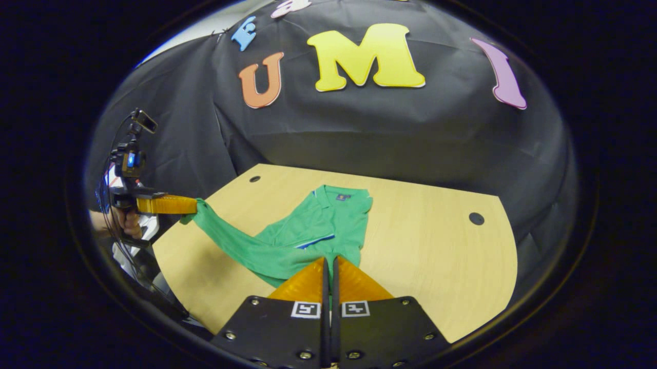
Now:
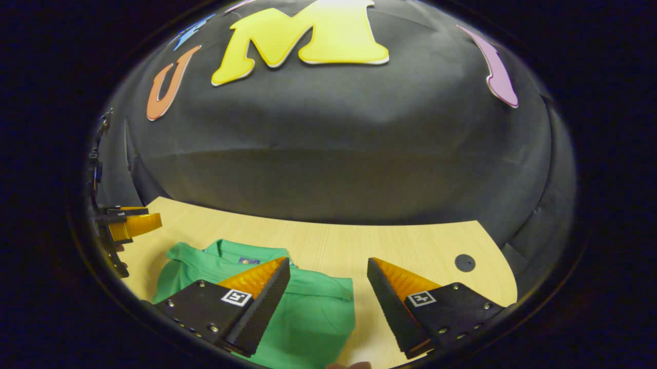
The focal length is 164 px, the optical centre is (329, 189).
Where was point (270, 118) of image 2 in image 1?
[362, 116]
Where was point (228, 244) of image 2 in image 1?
[329, 187]
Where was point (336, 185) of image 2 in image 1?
[399, 156]
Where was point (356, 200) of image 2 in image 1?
[410, 166]
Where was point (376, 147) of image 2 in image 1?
[420, 135]
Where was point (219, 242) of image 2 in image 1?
[324, 186]
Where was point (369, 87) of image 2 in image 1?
[415, 101]
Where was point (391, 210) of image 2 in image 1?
[431, 175]
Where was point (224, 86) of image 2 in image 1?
[326, 92]
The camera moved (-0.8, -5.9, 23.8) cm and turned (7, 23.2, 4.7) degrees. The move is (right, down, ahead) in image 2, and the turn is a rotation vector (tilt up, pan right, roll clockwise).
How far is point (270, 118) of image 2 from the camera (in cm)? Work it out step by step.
In image 1: (362, 116)
Lens distortion: too large to triangulate
Estimated depth ≈ 25.0 cm
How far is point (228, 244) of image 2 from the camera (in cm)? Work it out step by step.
In image 1: (329, 187)
Lens distortion: too large to triangulate
Estimated depth ≈ 26.8 cm
